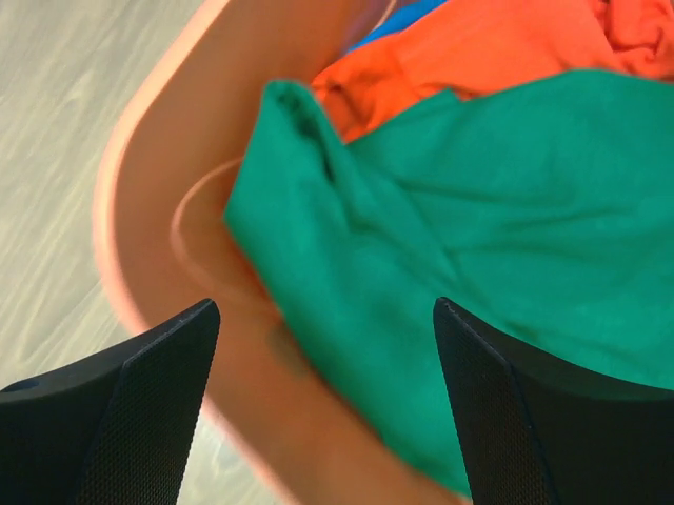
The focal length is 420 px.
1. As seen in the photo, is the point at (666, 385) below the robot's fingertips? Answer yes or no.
Yes.
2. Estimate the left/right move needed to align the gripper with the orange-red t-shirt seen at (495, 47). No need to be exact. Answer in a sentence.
That's 3 inches right.
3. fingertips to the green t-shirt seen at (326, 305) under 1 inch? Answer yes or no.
no
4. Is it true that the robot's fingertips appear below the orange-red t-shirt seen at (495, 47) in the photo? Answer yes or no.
Yes.
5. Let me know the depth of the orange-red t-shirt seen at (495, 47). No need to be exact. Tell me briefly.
8 inches or so.
